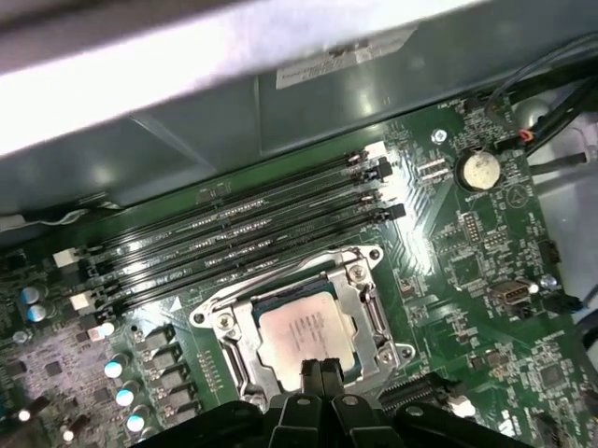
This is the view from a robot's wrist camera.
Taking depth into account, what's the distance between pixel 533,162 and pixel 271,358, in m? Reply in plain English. Between pixel 533,162 and pixel 271,358, the distance is 0.186 m.
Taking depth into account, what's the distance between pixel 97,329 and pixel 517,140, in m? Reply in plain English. Between pixel 97,329 and pixel 517,140, the distance is 0.224 m.
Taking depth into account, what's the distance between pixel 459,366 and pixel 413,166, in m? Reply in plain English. Between pixel 459,366 and pixel 413,166, the distance is 0.111 m.
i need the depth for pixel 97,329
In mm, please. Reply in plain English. Pixel 97,329 lies at roughly 173 mm from the camera.
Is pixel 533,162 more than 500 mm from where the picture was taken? no
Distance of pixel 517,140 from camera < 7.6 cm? no
